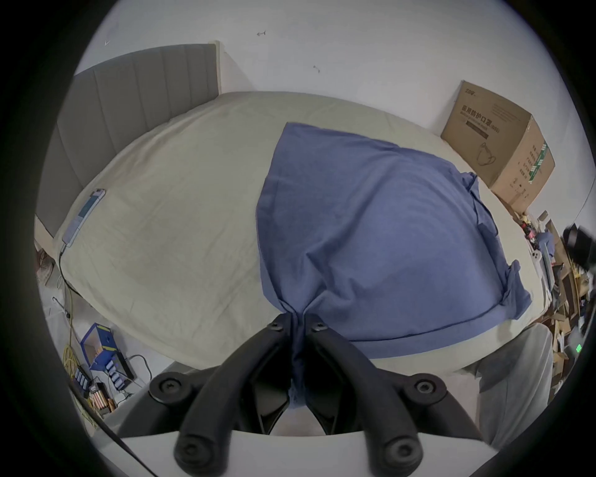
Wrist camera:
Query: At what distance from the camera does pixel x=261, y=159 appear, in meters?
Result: 0.285 meters
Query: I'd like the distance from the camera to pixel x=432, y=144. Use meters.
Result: 0.571 meters
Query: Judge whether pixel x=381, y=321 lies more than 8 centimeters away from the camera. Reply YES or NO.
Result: YES
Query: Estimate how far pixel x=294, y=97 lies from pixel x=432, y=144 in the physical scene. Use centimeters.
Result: 68.8 centimeters
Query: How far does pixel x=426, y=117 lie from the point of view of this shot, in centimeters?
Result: 77.3 centimeters
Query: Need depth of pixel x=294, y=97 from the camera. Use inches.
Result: 26.5 inches
